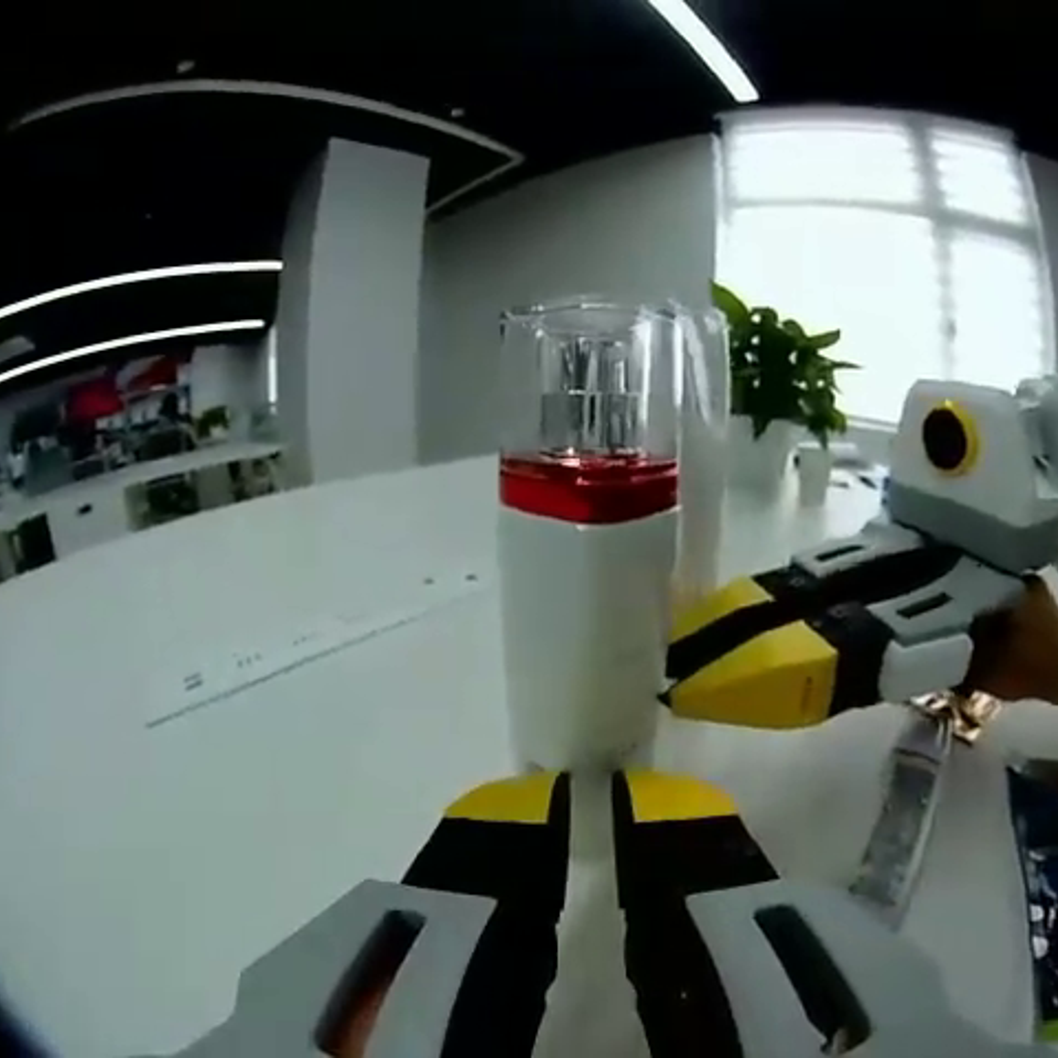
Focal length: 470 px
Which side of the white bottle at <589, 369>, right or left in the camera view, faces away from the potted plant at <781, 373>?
Left
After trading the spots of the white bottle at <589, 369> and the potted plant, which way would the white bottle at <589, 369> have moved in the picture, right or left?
Right
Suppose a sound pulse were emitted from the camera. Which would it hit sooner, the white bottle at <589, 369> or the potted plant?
The white bottle
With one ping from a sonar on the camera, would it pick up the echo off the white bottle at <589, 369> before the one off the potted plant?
Yes
